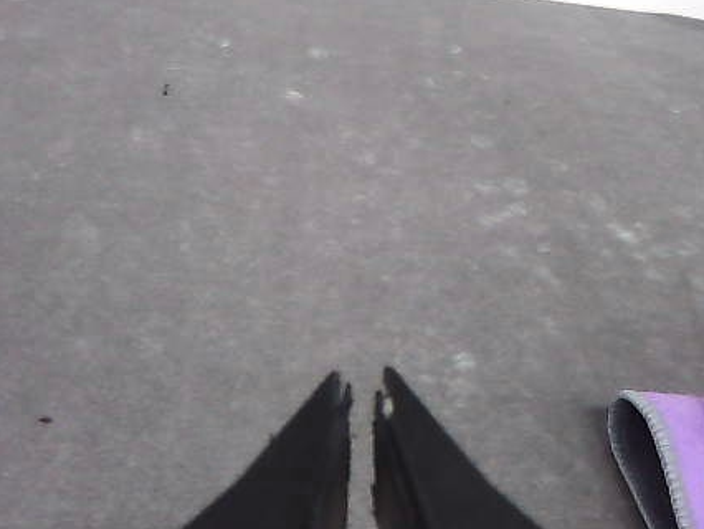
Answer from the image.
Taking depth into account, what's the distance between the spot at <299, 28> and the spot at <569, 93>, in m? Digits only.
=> 0.209
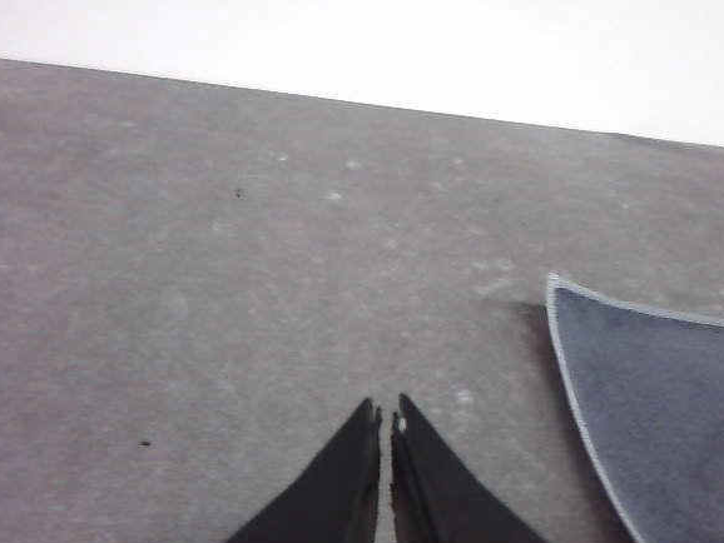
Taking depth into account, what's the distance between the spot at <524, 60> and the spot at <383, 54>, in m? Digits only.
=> 0.172
